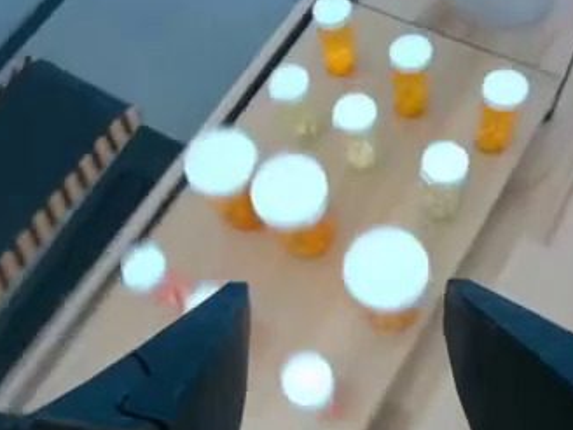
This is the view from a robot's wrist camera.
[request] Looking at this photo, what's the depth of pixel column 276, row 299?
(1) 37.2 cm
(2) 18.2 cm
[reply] (1) 37.2 cm
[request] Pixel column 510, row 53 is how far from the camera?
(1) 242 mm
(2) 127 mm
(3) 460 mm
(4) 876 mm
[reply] (3) 460 mm
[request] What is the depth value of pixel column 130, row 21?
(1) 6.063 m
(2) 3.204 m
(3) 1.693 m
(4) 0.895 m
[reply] (3) 1.693 m
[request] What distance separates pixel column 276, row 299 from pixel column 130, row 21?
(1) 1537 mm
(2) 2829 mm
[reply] (1) 1537 mm
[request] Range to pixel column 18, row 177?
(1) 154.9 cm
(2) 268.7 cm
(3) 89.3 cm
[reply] (1) 154.9 cm
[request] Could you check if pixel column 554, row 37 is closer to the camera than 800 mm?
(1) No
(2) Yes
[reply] (2) Yes
